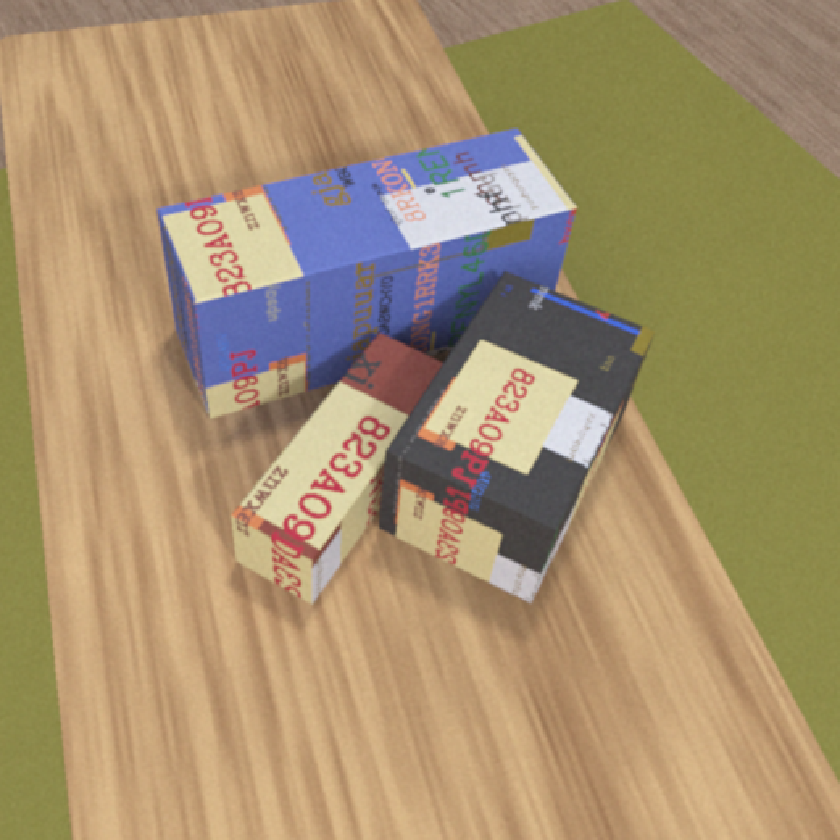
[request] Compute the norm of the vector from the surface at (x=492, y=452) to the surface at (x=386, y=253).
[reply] About 7.9 cm
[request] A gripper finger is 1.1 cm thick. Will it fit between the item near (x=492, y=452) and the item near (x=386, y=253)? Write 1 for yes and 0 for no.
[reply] 0
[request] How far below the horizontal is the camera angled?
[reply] About 53 deg
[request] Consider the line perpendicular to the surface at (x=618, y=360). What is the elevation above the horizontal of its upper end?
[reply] About 90 deg
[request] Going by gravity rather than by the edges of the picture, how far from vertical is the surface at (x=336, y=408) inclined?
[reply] About 90 deg
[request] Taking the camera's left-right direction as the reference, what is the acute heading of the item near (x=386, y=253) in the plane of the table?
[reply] About 24 deg
